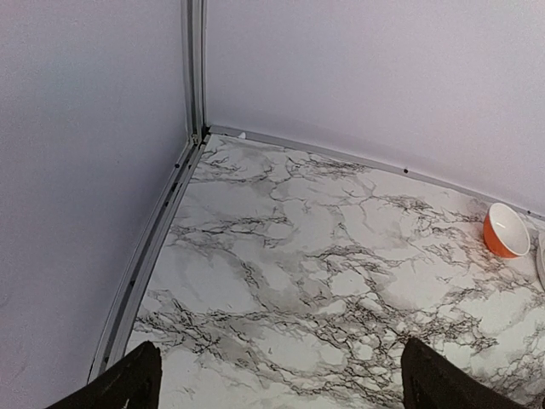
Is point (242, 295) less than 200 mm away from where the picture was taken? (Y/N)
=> N
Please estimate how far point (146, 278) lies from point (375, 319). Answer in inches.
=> Looks like 12.4 in.
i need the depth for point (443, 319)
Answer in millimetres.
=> Roughly 364 mm.
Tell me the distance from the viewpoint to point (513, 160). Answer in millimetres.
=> 477 mm or so.
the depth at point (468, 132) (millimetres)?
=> Point (468, 132) sits about 462 mm away.
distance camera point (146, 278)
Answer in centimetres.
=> The camera is 35.4 cm from point (146, 278).
